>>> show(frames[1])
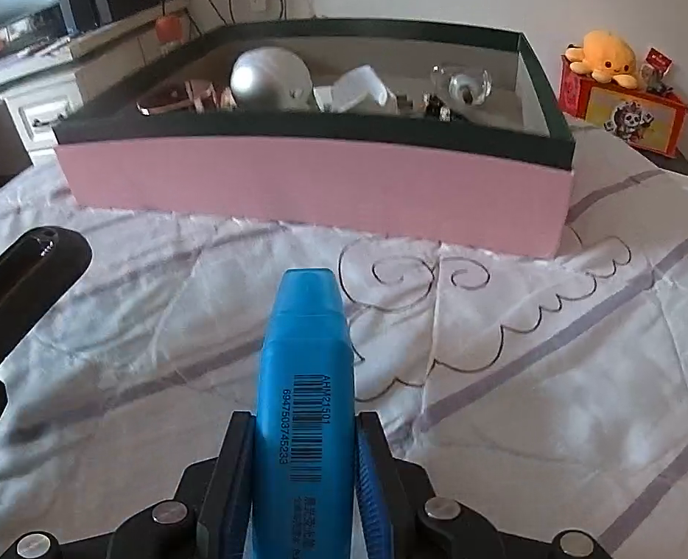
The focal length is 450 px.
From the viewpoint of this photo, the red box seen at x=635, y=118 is 0.92 m away.
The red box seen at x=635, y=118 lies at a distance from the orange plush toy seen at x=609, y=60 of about 0.16 m.
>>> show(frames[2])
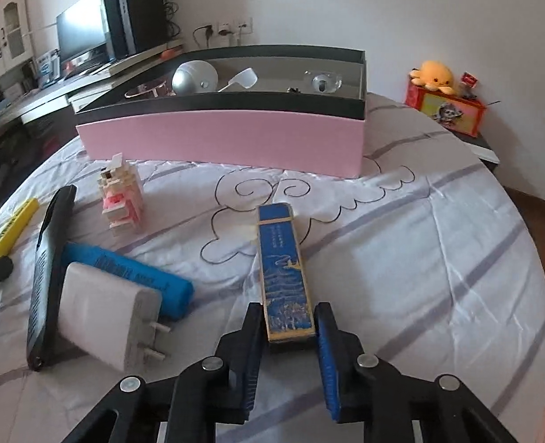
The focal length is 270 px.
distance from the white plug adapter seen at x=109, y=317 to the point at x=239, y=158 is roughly 0.15 m
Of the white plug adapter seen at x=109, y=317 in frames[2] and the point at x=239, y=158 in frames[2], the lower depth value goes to the white plug adapter seen at x=109, y=317 in frames[2].
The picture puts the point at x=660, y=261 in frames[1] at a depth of 0.19 m.
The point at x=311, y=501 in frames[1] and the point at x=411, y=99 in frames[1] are 0.31 m apart.
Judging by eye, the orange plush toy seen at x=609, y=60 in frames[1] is 0.86 m from the camera.
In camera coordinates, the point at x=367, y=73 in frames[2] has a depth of 1.06 m.
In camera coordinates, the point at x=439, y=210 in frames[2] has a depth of 0.16 m.
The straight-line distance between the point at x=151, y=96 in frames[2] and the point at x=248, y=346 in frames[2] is 0.24 m.
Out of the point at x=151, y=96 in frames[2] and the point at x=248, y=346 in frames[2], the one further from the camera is the point at x=151, y=96 in frames[2].
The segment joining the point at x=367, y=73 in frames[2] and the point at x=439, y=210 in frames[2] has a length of 1.17 m.
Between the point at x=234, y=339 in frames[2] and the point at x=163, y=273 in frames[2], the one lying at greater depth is the point at x=163, y=273 in frames[2].
